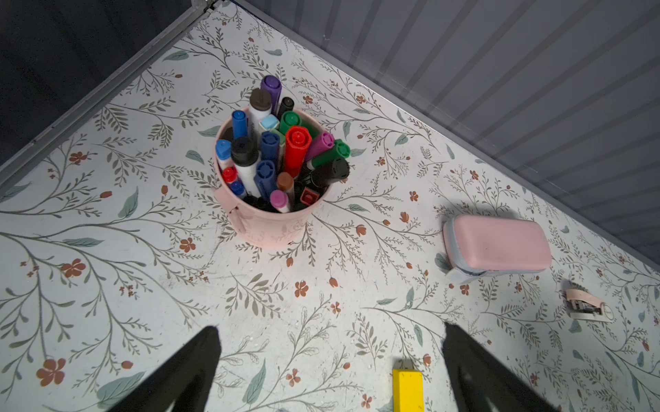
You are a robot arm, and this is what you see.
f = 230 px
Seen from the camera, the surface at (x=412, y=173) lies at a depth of 14.3 inches.
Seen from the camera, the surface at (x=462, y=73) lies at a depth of 14.5 inches.
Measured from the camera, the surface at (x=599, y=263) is 17.0 inches away.
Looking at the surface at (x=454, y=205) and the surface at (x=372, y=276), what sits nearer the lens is the surface at (x=372, y=276).
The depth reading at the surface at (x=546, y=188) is 18.9 inches.
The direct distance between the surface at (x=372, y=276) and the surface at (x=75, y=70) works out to 16.9 inches.
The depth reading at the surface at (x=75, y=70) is 10.9 inches.
